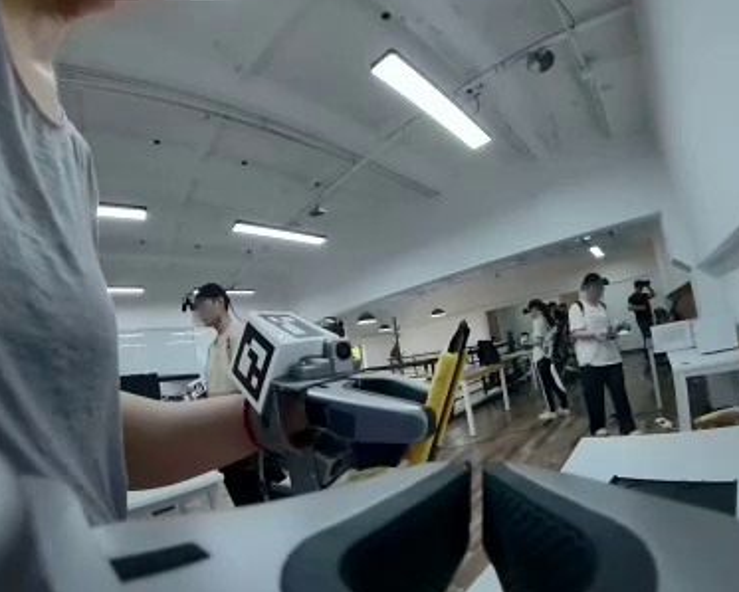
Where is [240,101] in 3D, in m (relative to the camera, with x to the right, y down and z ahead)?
(-1.243, -1.702, 2.543)

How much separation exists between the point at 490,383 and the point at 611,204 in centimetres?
349.3

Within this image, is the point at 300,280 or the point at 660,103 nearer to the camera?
the point at 660,103

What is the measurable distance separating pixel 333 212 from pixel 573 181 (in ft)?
11.665

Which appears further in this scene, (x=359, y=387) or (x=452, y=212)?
(x=452, y=212)

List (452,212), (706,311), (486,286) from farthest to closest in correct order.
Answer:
(486,286) > (452,212) > (706,311)

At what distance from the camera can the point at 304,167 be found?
3.843 metres

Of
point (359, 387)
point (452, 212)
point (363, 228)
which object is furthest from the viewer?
point (363, 228)

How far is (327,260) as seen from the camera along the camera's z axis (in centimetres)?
633.6

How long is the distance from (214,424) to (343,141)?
11.232 ft

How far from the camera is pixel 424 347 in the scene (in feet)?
17.627

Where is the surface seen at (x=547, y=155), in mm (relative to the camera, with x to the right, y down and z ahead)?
(1960, -1721, 2912)

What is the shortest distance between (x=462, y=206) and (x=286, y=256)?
3902 millimetres

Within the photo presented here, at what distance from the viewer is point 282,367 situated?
0.250m

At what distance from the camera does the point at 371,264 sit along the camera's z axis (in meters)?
5.269

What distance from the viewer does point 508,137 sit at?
2918 mm

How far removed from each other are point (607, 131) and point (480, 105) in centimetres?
142.6

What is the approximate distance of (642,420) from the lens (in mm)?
1990

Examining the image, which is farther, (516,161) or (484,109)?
(516,161)

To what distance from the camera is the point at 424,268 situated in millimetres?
4326

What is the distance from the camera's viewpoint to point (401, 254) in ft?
15.467

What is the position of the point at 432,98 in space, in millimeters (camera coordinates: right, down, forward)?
(350, -1370, 1855)

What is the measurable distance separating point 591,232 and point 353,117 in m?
2.722
